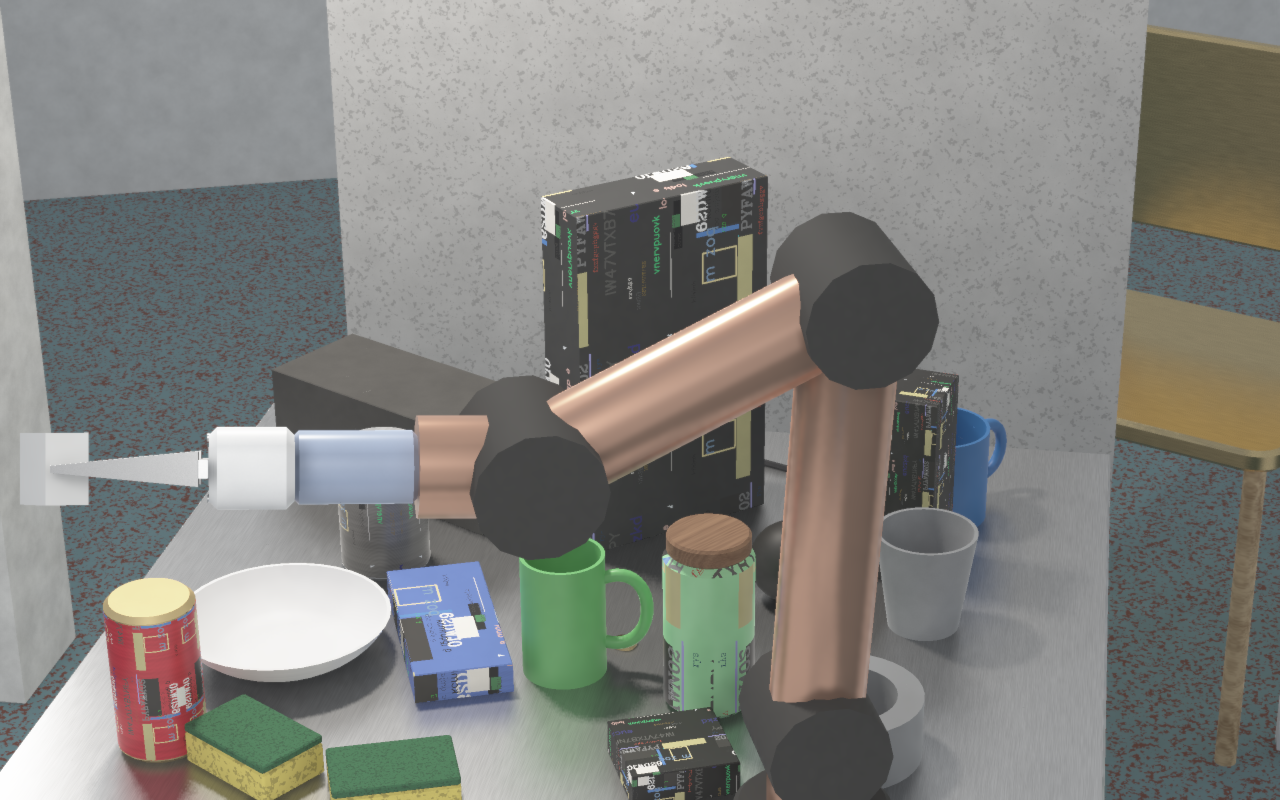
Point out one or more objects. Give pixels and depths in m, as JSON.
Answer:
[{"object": "box", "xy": [449, 632], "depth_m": 1.939}, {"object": "can", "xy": [154, 666], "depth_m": 1.783}]

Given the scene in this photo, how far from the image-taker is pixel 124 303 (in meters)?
4.773

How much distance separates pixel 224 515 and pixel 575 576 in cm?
44.1

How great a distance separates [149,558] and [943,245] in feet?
5.739

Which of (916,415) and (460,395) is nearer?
(916,415)

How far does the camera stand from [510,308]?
261.7 cm

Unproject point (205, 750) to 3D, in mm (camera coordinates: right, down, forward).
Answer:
(-313, 253, 1799)

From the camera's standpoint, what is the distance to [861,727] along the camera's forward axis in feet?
5.355

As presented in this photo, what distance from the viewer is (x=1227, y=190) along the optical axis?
3.420 metres

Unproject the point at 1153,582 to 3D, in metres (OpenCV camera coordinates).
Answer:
(0.769, 0.273, 3.739)

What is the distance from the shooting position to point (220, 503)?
1.468m

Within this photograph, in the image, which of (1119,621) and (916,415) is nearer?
(916,415)

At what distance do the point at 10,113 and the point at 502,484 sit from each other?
197.8cm

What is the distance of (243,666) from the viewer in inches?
76.23

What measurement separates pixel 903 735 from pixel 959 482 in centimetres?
38.7

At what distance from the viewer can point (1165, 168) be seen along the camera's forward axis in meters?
3.461

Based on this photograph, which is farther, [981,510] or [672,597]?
[981,510]

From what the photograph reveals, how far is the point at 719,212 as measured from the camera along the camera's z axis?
6.715 feet
